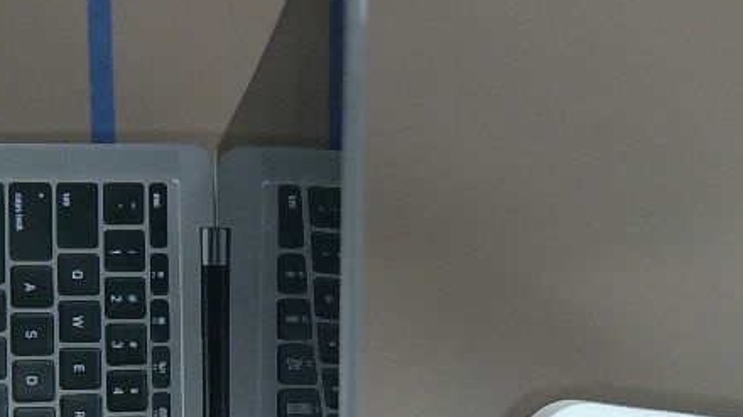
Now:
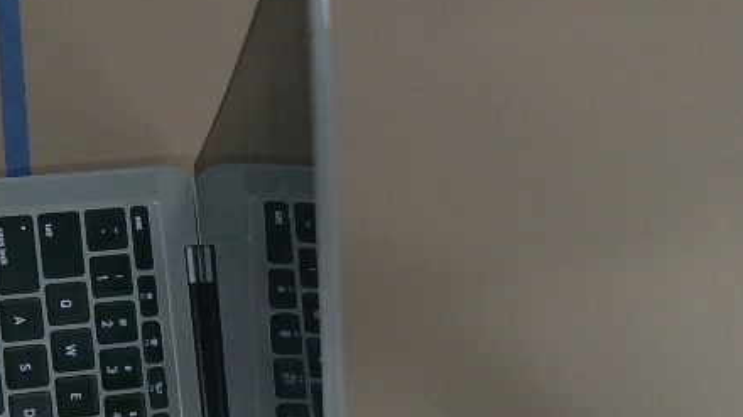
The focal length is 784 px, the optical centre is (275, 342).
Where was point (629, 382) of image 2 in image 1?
[689, 325]
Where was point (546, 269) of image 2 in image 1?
[612, 209]
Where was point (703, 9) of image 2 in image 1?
out of view
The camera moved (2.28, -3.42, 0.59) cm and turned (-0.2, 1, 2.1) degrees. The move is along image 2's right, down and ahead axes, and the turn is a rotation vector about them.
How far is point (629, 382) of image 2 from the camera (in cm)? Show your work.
In image 1: (689, 325)
Lens distortion: small
Corrected for the turn = (689, 325) rotated by (0.2, -1, -2.1) degrees = (671, 308)
Parallax in y = 308 - 382 = -74 px
Pixels from centre = 308 - 342 = -34 px
Depth = (focal length × move down - pixels from centre × move ahead) / parallax = (784 × (-3.42) - (-34) × 0.59) / (-74) = (-2681.28 - (-20.06)) / (-74) = -2661.22 / (-74) = 36.0 cm
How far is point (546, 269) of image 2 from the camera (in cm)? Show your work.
In image 1: (612, 209)
Lens distortion: small
Corrected for the turn = (612, 209) rotated by (0.2, -1, -2.1) degrees = (591, 195)
Parallax in y = 195 - 269 = -74 px
Pixels from centre = 195 - 342 = -147 px
Depth = (focal length × move down - pixels from centre × move ahead) / parallax = (784 × (-3.42) - (-147) × 0.59) / (-74) = (-2681.28 - (-86.73)) / (-74) = -2594.55 / (-74) = 35.1 cm
